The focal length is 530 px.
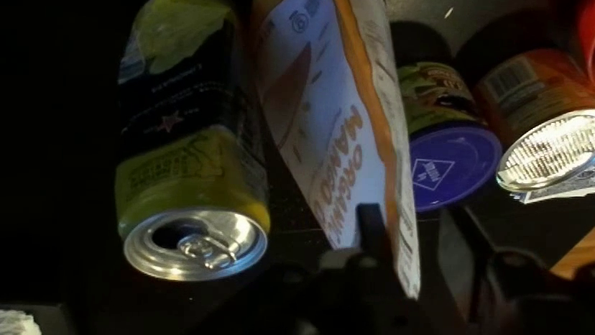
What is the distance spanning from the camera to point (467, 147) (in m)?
0.318

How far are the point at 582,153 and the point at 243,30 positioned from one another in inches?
9.71

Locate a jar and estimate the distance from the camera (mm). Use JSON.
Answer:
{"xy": [445, 118], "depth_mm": 305}

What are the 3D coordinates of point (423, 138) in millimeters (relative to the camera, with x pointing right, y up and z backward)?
(73, 17, -304)

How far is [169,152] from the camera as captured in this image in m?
0.205

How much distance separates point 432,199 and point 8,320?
1.124ft

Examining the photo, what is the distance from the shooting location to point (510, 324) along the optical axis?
106mm

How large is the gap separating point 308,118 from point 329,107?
1.5cm

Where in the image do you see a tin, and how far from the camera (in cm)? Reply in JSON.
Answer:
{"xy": [532, 108], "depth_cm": 32.7}

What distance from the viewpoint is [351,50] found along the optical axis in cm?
19.8

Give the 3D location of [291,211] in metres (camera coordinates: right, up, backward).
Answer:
(-0.005, -0.037, -0.442)

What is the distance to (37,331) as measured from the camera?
0.447 metres

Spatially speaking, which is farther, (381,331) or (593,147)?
(593,147)

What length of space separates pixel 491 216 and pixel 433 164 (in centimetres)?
21.8

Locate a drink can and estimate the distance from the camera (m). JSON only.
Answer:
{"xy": [190, 144], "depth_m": 0.204}

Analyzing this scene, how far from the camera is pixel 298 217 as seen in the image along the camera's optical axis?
0.452 meters

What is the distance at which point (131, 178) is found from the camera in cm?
20.7

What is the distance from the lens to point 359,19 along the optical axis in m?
0.211

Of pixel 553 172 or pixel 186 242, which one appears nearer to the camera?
pixel 186 242
